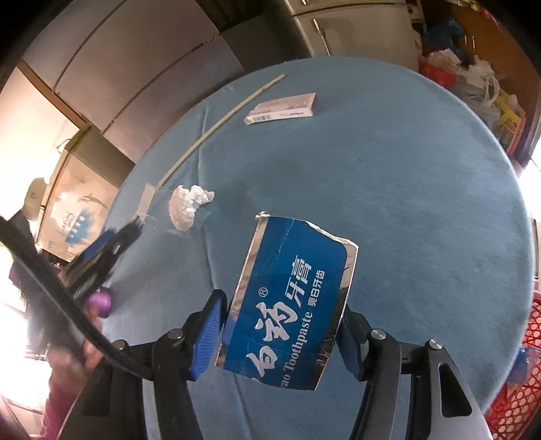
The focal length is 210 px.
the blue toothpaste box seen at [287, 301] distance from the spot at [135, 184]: 50.9 cm
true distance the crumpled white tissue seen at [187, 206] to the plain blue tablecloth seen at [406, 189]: 22.1 cm
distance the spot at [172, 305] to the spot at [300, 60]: 57.8 cm
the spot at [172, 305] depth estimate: 20.2 cm
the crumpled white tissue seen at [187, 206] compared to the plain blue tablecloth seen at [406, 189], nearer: the plain blue tablecloth
